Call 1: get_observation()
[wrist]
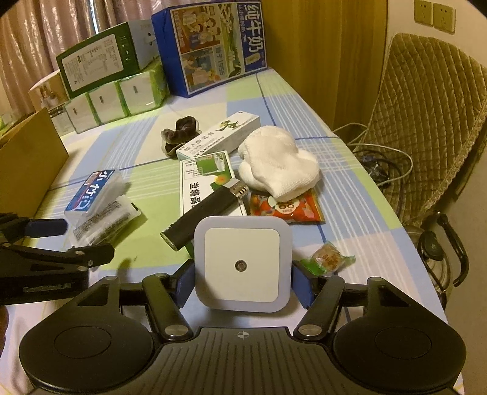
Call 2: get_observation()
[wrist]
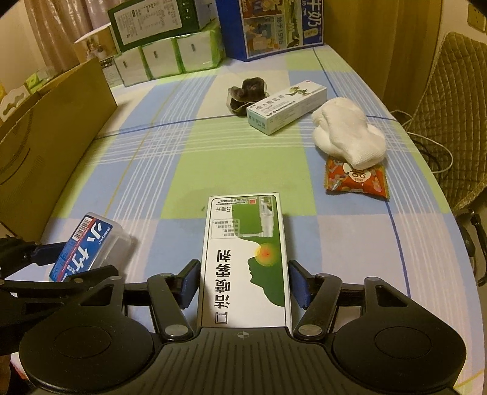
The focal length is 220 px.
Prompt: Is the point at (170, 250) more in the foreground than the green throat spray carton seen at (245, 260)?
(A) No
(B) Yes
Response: (A) No

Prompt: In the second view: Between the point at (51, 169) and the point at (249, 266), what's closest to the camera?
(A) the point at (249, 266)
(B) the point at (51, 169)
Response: (A) the point at (249, 266)

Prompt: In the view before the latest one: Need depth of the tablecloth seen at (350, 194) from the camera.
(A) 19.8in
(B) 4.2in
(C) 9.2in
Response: (C) 9.2in

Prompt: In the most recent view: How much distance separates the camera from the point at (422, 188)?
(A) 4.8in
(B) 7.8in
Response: (B) 7.8in

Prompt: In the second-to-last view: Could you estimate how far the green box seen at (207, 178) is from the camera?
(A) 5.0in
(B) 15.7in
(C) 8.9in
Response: (C) 8.9in

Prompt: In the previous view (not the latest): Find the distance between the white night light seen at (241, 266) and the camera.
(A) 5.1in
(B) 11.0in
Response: (A) 5.1in

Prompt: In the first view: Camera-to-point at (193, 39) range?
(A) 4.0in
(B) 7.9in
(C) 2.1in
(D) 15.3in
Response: (D) 15.3in

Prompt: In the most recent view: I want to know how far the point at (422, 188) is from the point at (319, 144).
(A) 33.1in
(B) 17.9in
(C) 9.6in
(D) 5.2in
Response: (D) 5.2in

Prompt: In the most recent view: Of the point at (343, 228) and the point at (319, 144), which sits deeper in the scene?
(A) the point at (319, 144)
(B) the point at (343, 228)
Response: (A) the point at (319, 144)

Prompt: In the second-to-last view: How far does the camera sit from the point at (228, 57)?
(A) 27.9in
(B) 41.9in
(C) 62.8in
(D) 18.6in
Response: (D) 18.6in

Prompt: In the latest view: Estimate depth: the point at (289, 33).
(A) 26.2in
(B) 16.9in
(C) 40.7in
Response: (B) 16.9in

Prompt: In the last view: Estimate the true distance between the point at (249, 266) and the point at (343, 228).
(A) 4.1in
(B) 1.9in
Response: (A) 4.1in

